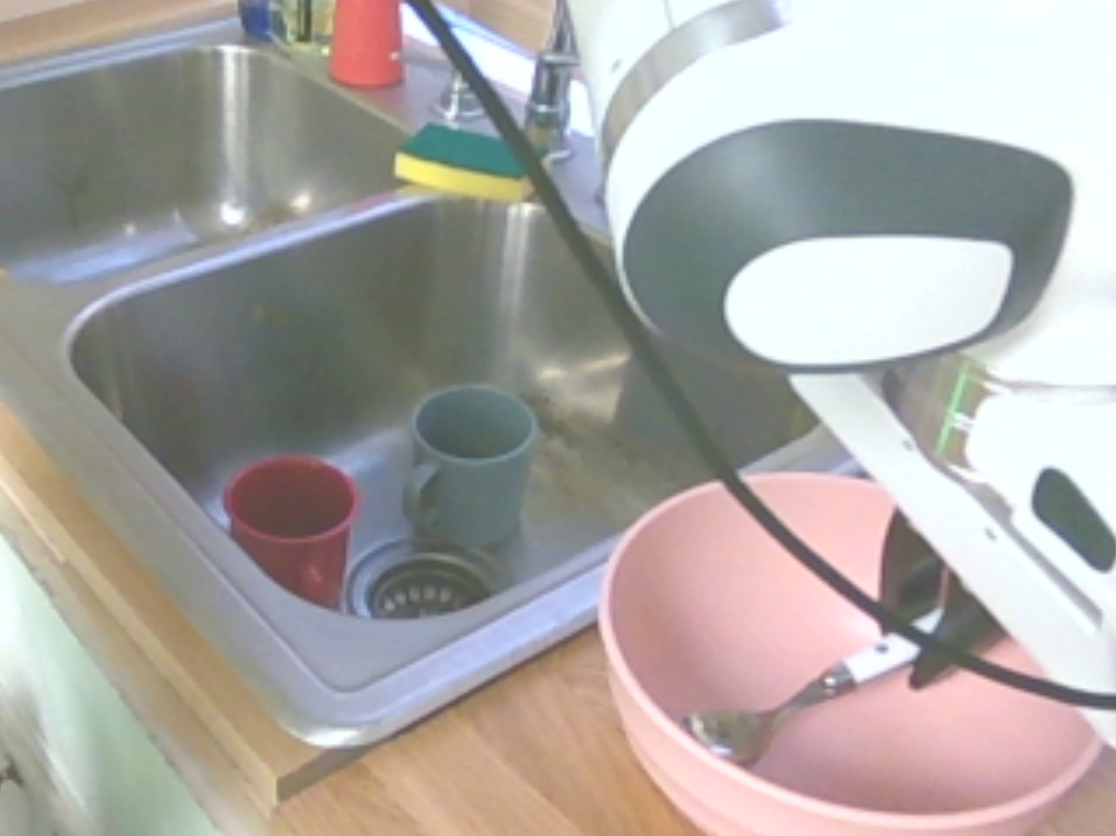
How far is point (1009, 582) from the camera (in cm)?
46.2
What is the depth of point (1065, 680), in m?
0.450
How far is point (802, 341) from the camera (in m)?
0.362
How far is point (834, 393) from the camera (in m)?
0.529
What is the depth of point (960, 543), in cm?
48.2
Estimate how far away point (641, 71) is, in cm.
37.3
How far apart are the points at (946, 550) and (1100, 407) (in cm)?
11.1
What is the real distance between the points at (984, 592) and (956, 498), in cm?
3.5
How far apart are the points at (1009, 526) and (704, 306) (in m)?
0.172
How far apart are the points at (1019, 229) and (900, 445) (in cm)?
17.6
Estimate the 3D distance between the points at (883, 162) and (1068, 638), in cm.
20.0
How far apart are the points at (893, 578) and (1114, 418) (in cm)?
16.7
